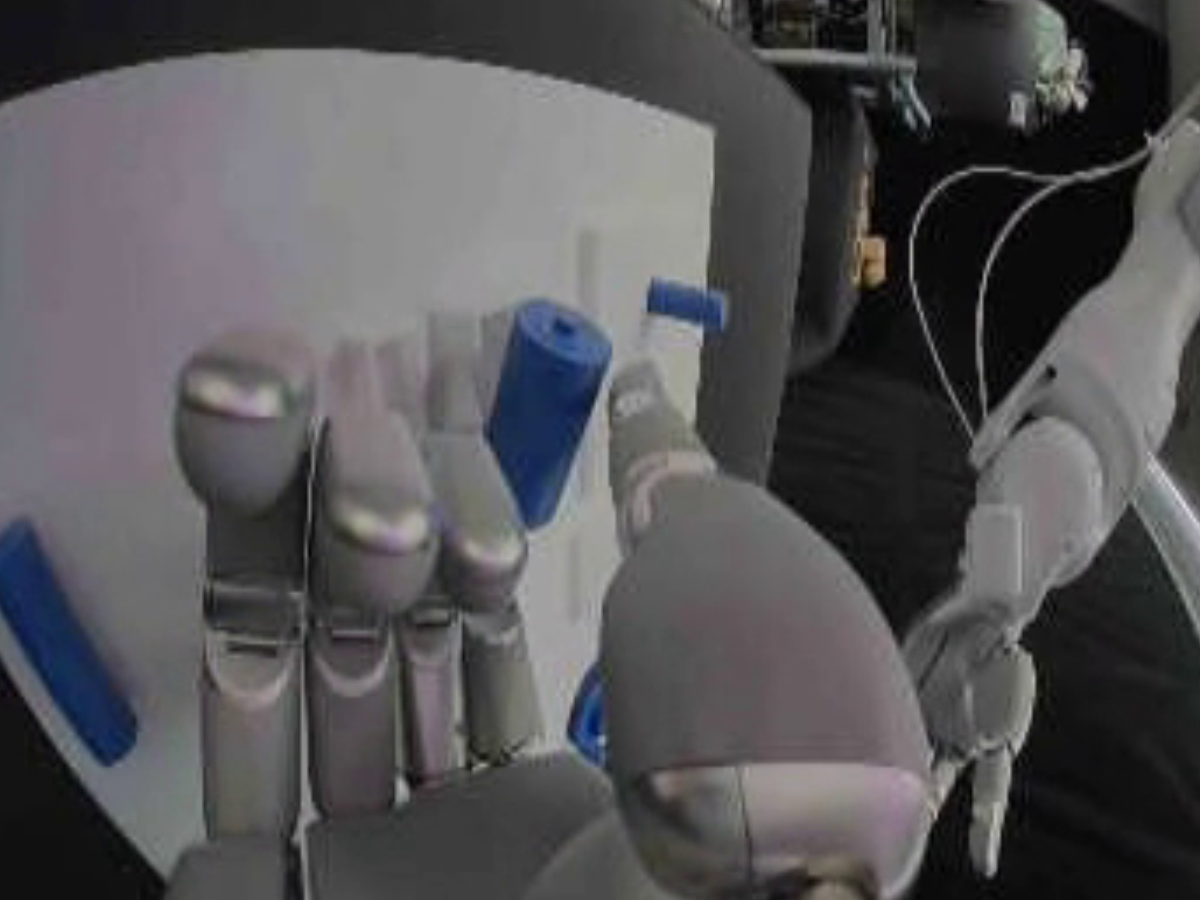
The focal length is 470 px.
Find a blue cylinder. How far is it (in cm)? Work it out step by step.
Pixel: (544, 404)
Endpoints: (493, 399), (586, 430)
Apparent size = sqrt((586 - 493)**2 + (430 - 399)**2) = 98 px
True size ~ 3.2 cm
Distance from the camera = focal length * true size / apparent size = 470 * 3.2 / 98 = 15.3 cm
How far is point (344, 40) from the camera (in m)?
0.10
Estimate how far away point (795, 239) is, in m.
0.55
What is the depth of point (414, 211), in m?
0.13
